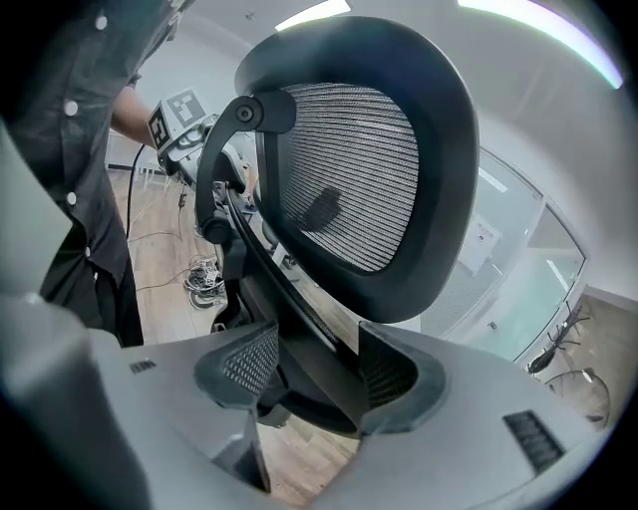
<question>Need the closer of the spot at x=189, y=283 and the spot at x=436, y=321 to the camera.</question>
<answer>the spot at x=189, y=283</answer>
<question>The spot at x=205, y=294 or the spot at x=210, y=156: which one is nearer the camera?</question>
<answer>the spot at x=210, y=156</answer>
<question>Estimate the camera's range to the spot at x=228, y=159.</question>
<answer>21.6 cm</answer>
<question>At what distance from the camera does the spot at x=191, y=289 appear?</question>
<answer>82.4 cm</answer>
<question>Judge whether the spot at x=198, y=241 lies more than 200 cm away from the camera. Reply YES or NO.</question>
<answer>NO</answer>
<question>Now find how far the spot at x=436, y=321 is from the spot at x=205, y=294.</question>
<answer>195.7 cm</answer>
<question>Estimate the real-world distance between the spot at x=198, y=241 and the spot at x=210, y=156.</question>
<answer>152.7 cm</answer>
